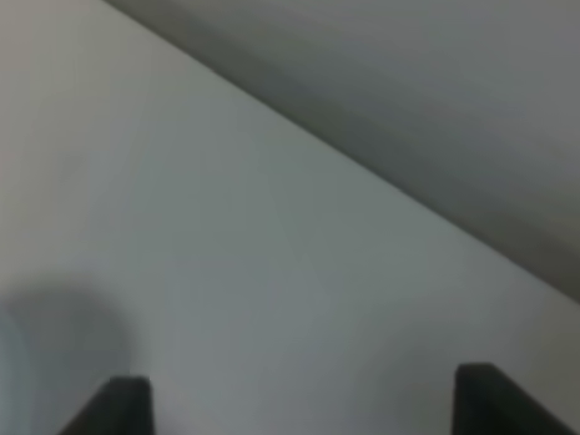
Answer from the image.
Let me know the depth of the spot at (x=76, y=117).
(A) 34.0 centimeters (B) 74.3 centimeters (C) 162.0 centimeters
(A)
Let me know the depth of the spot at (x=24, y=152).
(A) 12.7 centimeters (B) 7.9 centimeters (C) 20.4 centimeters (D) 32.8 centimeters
(D)
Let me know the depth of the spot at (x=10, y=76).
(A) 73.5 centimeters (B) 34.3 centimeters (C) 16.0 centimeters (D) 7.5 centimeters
(B)
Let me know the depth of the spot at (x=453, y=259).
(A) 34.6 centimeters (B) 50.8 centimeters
(A)
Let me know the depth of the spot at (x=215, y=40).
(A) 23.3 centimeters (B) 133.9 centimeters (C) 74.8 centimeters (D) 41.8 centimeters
(D)
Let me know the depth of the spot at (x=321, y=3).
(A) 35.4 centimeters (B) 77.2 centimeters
(A)
